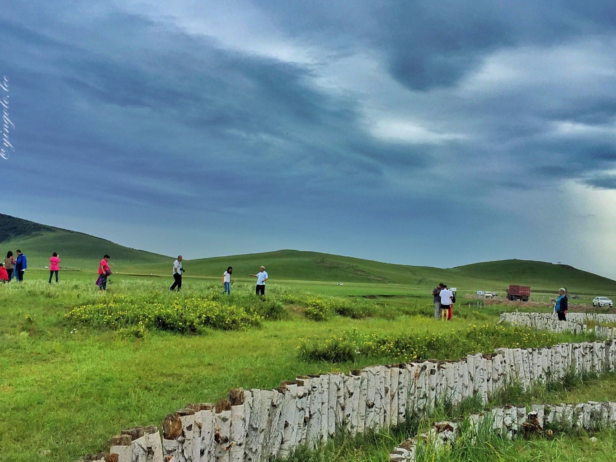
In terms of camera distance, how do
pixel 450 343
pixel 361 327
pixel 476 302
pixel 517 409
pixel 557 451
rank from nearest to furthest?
1. pixel 557 451
2. pixel 517 409
3. pixel 450 343
4. pixel 361 327
5. pixel 476 302

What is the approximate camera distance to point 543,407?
345 inches

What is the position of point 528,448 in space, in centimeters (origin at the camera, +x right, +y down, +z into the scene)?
(301, 297, 775)

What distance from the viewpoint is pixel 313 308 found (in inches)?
954

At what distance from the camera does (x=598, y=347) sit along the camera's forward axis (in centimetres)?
1401

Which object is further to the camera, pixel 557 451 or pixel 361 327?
pixel 361 327

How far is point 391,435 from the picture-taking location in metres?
8.36

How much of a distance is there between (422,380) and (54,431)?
562 cm

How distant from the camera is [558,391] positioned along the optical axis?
12193mm

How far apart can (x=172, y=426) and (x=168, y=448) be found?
0.64 ft

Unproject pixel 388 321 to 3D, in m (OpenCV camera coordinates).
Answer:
(3.34, 3.78, 23.65)

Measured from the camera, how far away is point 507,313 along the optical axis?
25.8 m

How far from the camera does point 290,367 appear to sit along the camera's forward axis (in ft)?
41.8

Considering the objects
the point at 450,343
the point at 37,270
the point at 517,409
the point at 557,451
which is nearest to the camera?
the point at 557,451

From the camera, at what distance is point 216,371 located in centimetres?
1239

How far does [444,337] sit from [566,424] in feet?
23.3

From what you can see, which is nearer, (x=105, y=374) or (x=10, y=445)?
(x=10, y=445)

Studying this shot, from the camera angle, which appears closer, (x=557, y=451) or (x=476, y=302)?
(x=557, y=451)

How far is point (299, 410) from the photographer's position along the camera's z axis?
725cm

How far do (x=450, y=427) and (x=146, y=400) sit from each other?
5312mm

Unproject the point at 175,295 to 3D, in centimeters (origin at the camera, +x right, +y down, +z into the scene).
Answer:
(-542, 269, 2366)

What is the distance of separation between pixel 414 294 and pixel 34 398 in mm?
57555

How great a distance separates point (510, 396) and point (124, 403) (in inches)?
284
